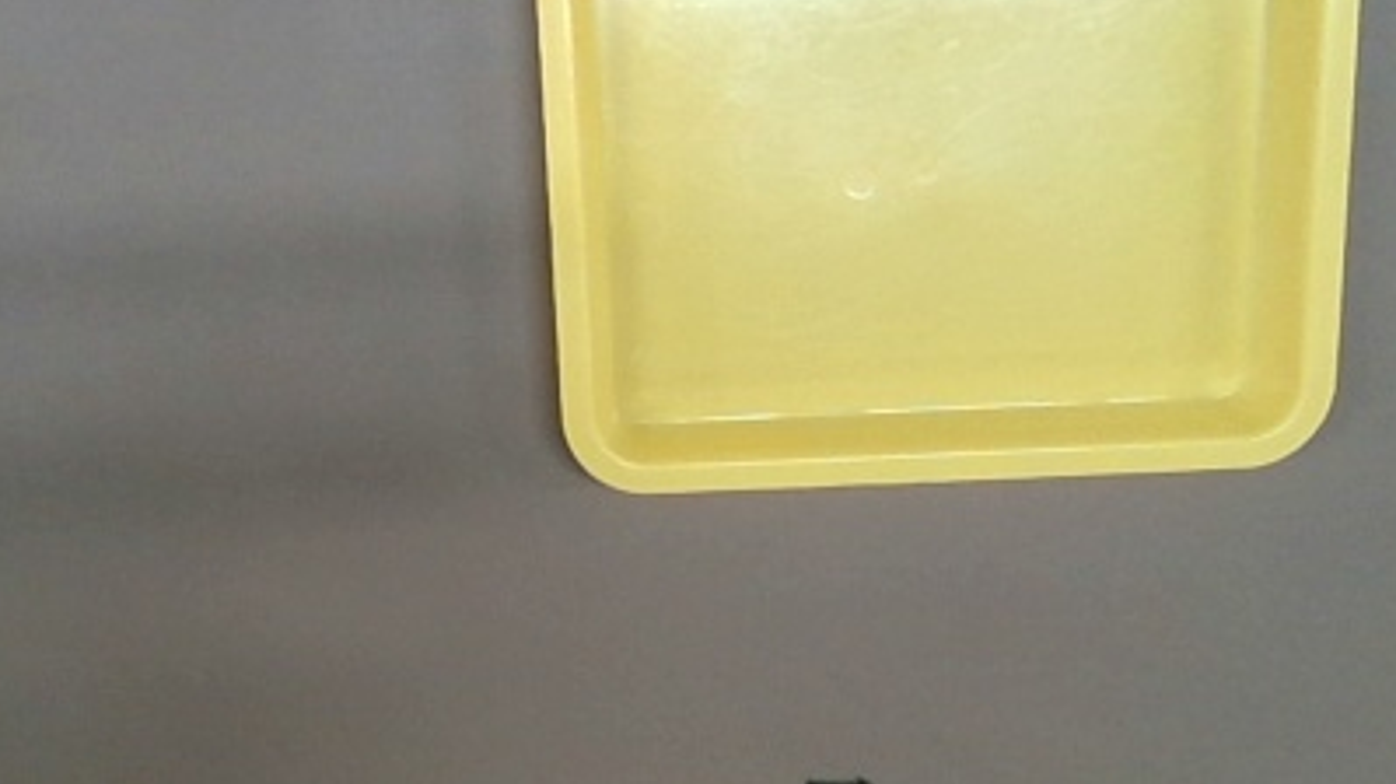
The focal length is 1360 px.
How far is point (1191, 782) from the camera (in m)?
0.65
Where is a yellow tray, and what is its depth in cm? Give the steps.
Pixel: (953, 155)
Endpoints: (549, 190), (1349, 146)
Size in pixels = √((1349 - 549)² + (190 - 146)²) = 801 px
True size ≈ 33.4 cm
Distance = focal length · true size / size in pixels = 1360 · 33.4 / 801 = 56.7 cm
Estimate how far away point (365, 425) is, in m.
0.64
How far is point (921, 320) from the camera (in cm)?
61.1
